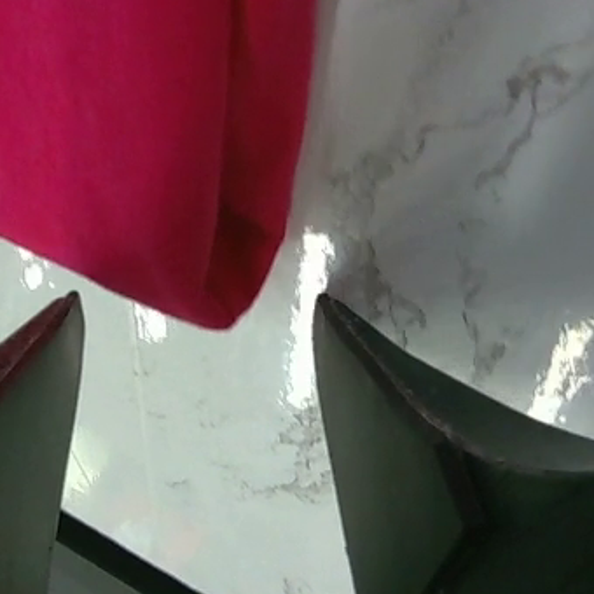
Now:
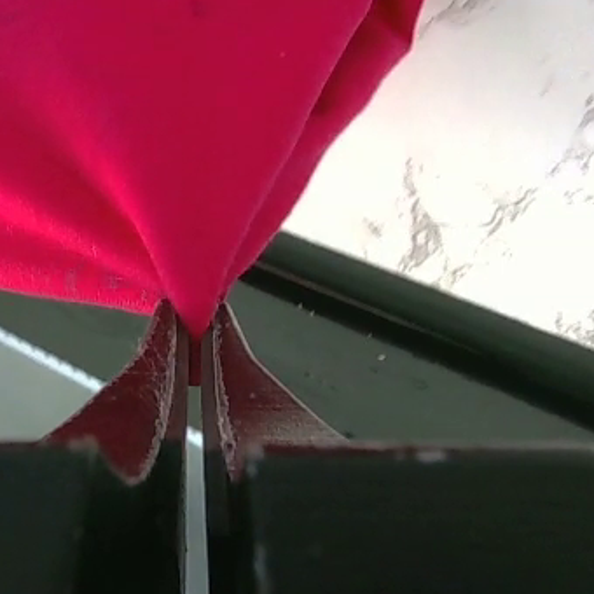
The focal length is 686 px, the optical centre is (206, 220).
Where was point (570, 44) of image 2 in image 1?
hidden
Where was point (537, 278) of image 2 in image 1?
out of view
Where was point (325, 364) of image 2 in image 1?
out of view
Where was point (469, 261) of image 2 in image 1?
out of view
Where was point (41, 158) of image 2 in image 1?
out of view
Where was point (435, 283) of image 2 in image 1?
out of view
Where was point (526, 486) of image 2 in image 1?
on the gripper
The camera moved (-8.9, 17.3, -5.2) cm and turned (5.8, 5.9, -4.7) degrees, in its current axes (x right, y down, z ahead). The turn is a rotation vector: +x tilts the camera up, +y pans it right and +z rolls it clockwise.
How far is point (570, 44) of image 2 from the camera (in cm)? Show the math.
In image 1: hidden, so can't triangulate
Estimated depth ≈ 22.9 cm
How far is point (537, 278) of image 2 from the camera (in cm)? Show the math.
In image 1: out of view, so can't triangulate
Estimated depth ≈ 27.1 cm
